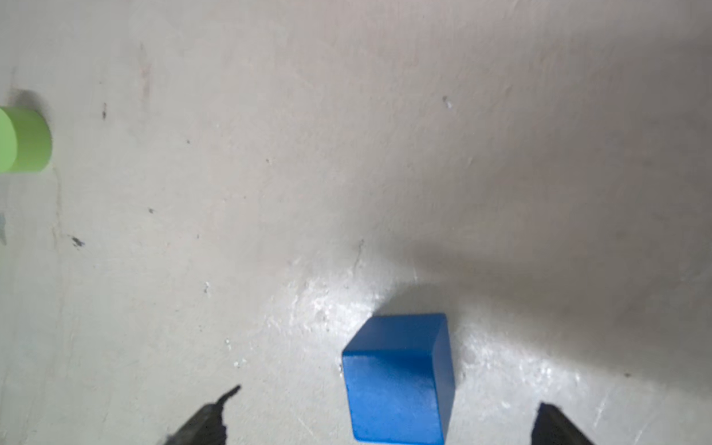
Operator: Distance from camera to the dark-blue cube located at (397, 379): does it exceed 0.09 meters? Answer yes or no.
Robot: yes
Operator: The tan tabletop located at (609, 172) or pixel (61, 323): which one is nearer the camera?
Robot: tan tabletop located at (609, 172)
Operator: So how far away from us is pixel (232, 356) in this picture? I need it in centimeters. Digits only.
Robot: 18.3
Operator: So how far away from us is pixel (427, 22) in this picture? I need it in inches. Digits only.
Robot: 5.1
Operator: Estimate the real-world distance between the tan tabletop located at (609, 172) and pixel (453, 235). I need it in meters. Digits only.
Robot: 0.052
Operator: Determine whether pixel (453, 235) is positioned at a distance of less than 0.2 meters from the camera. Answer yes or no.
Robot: yes
